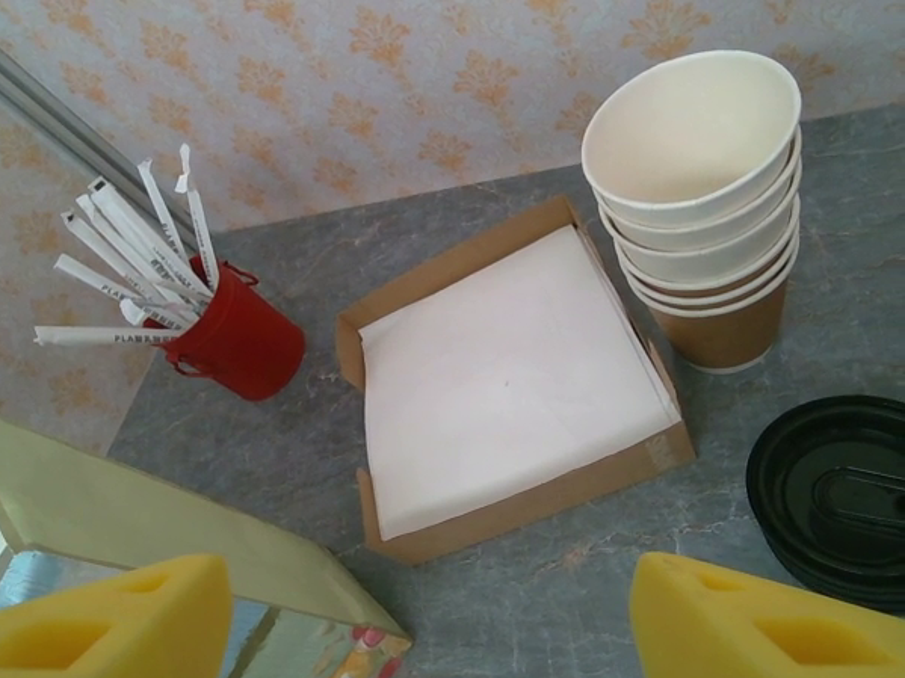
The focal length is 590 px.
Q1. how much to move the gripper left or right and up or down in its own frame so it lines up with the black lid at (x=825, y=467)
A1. The gripper should go 0.195 m to the right and 0.102 m down.

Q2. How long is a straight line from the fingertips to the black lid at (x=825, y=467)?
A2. 0.276 m, roughly.

